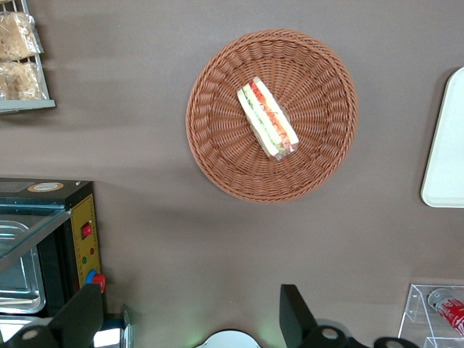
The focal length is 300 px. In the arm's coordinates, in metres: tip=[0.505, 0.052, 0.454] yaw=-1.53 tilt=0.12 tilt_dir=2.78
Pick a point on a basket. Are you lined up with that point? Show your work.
Basket: at (221, 168)
Spot straight below the gripper: (218, 156)
Gap right in the picture ≈ 0.006 m
Gap up in the picture ≈ -0.020 m
Picture right, in the arm's axes = (cos(yaw), sin(yaw)) = (cos(-1.53), sin(-1.53)) = (0.041, -0.999)
Picture up, in the arm's axes = (-sin(yaw), cos(yaw)) = (0.999, 0.041)
Move = gap right × picture right + gap up × picture up = 0.006 × (0.041, -0.999) + (-0.020) × (0.999, 0.041) = (-0.020, -0.007) m
New position = tip + move = (0.505, 0.052) + (-0.020, -0.007) = (0.485, 0.045) m
Distance to move = √((-0.020)² + (-0.007)²) = 0.021 m
Lined up (within 0.02 m)? 0.021 ≥ 0.02, so no
